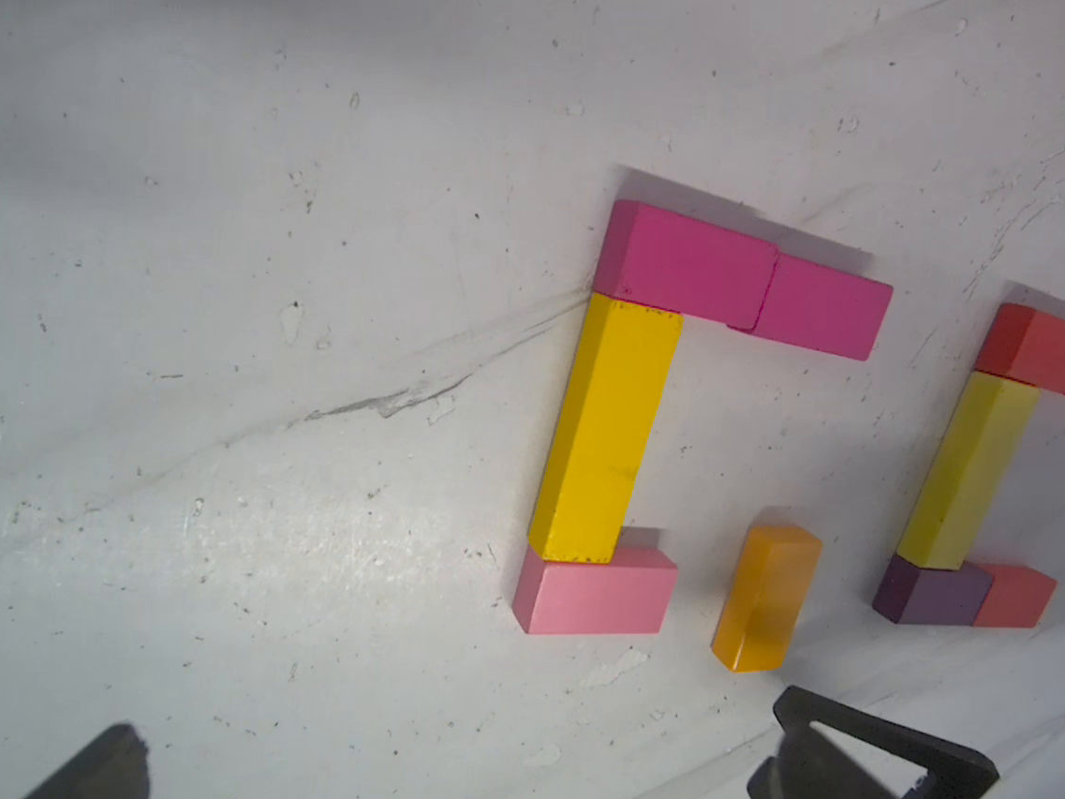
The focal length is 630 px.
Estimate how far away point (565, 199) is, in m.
0.199
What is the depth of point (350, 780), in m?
0.243
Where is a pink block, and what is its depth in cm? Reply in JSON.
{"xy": [685, 265], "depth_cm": 20.3}
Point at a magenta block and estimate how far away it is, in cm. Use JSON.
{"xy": [822, 312], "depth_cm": 22.8}
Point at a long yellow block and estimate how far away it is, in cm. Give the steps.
Location: (616, 375)
Edge pixels: (570, 561), (638, 304)
Apparent size = sqrt((638 - 570)^2 + (561 - 304)^2) = 266 px
Real size ≈ 8.7 cm
Distance = focal length * real size / apparent size = 630 * 8.7 / 266 = 20.6 cm
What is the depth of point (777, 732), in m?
0.321
